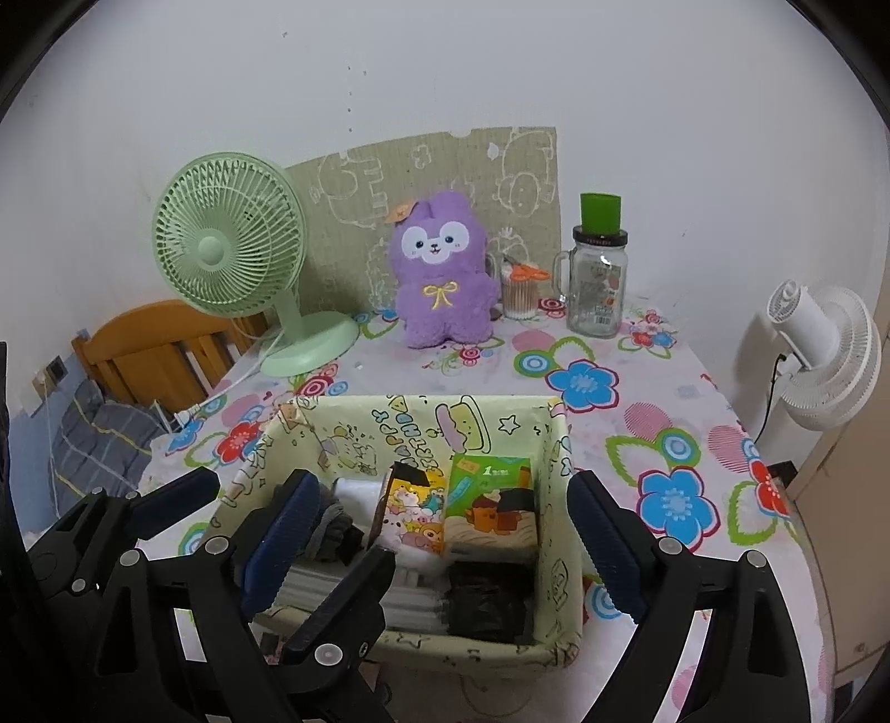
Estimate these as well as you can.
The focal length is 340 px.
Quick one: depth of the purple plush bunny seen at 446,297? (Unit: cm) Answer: About 42.2 centimetres
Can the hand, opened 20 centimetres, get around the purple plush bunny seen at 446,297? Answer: Yes
